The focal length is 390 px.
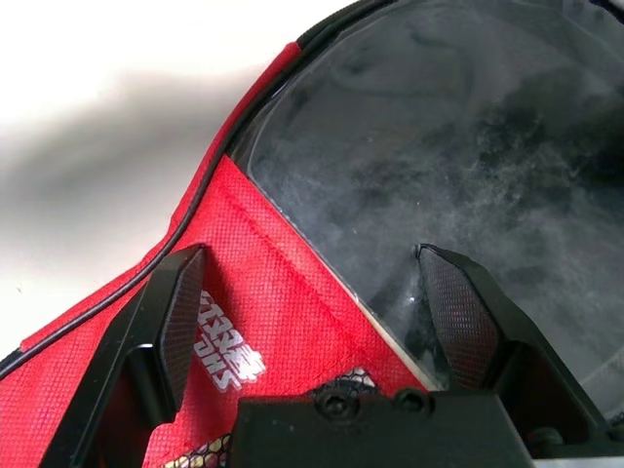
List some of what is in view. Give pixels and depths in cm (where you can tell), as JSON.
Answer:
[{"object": "case", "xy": [264, 282], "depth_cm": 12.1}, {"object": "clear black-backed window", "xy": [391, 128]}, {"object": "red panel", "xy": [278, 318], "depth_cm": 11.7}]

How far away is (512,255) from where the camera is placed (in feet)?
0.42

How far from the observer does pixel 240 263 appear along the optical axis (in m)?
0.12

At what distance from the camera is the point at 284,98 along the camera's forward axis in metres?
0.14

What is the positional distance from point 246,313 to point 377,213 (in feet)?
0.18

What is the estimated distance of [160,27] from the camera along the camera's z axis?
146mm

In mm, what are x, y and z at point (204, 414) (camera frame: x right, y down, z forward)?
(-30, 52, 110)

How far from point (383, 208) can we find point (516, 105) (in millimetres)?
66

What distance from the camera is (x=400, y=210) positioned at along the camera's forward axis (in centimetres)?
13.4

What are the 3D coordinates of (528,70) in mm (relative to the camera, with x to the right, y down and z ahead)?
(85, -62, 145)

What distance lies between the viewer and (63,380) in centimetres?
11.3

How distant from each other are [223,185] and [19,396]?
8.8cm

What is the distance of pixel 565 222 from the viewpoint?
5.24 inches

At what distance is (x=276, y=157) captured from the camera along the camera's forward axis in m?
0.14
